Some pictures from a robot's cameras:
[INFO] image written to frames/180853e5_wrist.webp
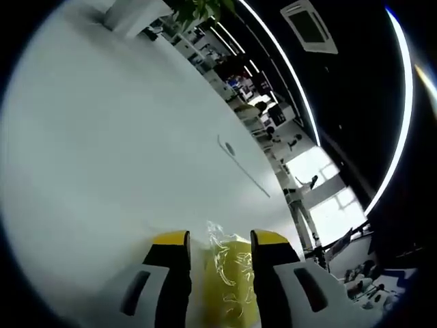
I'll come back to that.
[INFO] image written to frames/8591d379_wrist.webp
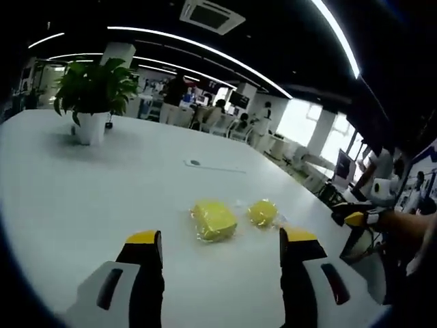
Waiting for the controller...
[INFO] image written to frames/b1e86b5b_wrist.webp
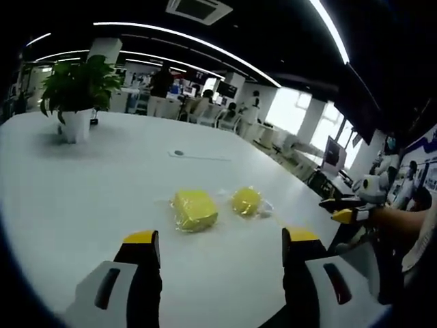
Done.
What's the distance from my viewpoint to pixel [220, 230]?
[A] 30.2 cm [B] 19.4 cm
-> [A]
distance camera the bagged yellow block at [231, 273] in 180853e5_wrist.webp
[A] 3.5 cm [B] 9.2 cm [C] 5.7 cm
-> [B]
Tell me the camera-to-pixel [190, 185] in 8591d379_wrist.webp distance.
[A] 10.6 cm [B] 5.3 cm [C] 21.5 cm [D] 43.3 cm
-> [D]
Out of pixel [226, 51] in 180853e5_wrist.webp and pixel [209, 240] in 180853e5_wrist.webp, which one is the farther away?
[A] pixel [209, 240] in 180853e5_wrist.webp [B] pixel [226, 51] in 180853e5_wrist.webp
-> [B]
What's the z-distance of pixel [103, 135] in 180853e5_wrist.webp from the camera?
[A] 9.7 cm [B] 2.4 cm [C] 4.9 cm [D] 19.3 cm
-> [A]
